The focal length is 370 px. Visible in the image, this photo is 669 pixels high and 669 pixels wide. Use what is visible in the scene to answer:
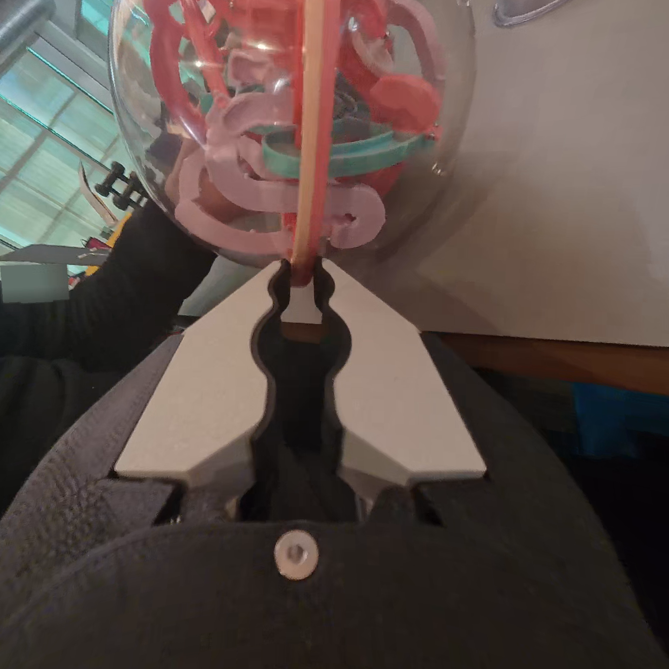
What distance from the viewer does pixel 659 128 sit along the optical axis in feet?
0.406

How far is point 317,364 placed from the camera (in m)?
0.209

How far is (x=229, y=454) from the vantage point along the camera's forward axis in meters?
0.068

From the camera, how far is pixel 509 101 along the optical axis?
18.6 cm

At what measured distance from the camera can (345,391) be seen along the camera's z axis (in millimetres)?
81

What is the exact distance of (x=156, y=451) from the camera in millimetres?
66

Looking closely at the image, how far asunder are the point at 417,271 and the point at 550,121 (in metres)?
0.083

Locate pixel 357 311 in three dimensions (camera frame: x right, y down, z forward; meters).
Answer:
(0.006, -0.007, 0.103)

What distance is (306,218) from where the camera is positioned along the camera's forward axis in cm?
11.3

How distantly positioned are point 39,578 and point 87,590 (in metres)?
0.010

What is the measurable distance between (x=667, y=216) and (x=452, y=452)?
0.323ft

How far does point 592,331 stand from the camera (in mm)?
111

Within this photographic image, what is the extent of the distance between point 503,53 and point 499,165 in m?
0.100

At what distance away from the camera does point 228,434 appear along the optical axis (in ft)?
0.230

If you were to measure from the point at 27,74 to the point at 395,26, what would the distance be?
6422 mm

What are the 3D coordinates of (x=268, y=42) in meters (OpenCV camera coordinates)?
(-0.019, -0.084, 0.097)

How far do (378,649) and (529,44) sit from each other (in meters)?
0.264

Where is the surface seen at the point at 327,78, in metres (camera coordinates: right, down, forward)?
(-0.002, -0.067, 0.091)
